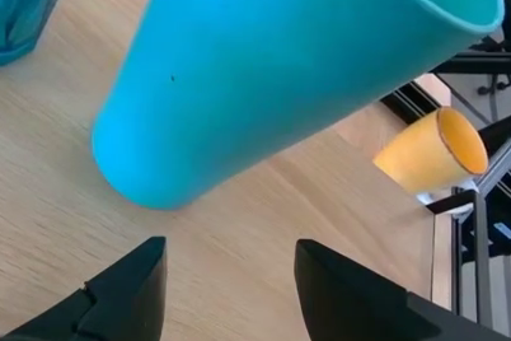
To move the cup toward the frame edge it is already nearest, should the wrist yaw right or left?
left
Would a rightward sideways sweep of the gripper, in the camera's view, be the direction that could clip the cup?
yes
